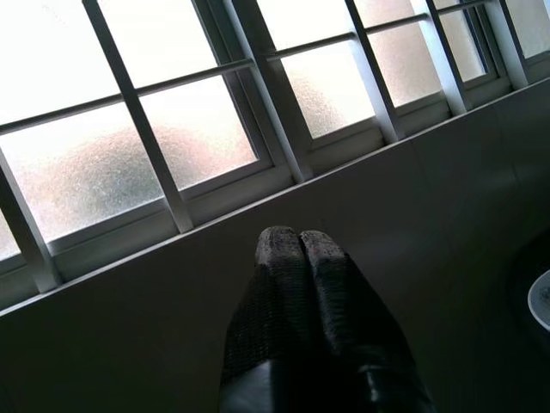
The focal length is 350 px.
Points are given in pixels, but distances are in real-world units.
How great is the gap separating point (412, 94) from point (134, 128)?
0.496 meters

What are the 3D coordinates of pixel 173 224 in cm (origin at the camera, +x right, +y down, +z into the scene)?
(-13.8, 2.4, 47.2)

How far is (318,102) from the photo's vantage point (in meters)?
0.579

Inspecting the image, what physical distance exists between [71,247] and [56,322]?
11.1 cm

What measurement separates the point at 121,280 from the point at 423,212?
0.418 m

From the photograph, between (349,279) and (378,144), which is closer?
(349,279)

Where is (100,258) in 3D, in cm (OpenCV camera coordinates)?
(-22.0, 6.6, 44.0)

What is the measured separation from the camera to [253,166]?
20.52 inches

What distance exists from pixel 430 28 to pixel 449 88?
0.374 ft

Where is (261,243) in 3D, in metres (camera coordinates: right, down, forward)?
(-0.004, 0.010, 0.092)

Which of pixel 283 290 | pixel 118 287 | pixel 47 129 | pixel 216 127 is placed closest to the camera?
pixel 283 290

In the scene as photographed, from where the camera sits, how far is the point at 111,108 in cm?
46.9

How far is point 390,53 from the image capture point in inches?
25.25

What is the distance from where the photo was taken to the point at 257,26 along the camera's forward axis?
0.526 metres

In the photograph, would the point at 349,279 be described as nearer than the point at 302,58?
Yes

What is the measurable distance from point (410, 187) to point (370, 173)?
71 mm

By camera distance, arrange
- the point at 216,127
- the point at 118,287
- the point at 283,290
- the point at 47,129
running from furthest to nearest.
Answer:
the point at 216,127 > the point at 47,129 > the point at 118,287 > the point at 283,290

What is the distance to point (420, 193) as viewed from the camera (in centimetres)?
51.9

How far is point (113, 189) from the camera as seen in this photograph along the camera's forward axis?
470mm

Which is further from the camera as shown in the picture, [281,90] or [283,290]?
[281,90]

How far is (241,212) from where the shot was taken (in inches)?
16.71

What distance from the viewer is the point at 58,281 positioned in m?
0.401

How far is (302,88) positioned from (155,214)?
30.7cm
